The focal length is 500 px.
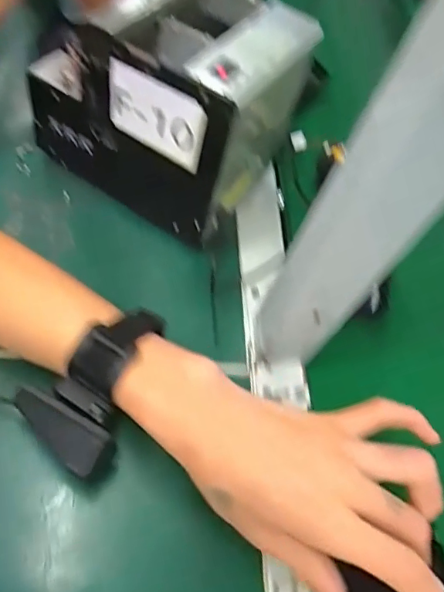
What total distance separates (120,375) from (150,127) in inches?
7.11

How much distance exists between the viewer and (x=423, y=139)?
208 mm

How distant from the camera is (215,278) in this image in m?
0.408

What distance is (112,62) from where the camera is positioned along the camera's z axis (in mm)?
322

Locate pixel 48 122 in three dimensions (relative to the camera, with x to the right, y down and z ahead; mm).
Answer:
(-149, -146, 402)

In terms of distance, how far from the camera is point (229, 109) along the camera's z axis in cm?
31.1

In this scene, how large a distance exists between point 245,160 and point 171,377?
186mm

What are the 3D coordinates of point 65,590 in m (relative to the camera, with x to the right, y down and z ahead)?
(-0.100, 0.182, 0.299)

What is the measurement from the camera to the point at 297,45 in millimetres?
342

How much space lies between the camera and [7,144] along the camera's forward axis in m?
0.438

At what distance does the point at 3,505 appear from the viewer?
0.300m

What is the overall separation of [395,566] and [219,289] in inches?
8.80

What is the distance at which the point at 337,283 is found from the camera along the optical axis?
299 mm

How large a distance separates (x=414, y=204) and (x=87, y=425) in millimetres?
209

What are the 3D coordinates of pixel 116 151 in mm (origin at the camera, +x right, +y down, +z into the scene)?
(-87, -115, 387)

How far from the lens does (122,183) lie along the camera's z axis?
408 mm

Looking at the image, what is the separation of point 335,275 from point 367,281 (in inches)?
0.68
